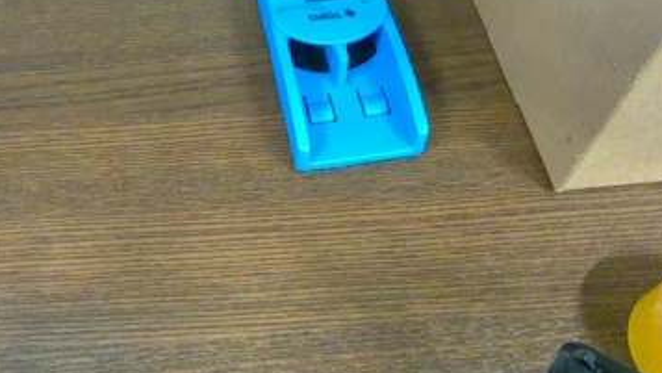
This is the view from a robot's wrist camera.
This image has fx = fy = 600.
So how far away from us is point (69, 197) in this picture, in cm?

About 23.0cm

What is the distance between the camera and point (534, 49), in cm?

About 24.8cm

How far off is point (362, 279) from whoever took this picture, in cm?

About 22.2cm

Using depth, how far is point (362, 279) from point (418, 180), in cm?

About 4.9cm

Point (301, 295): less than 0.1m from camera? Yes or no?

No

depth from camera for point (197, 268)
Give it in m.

About 0.219m

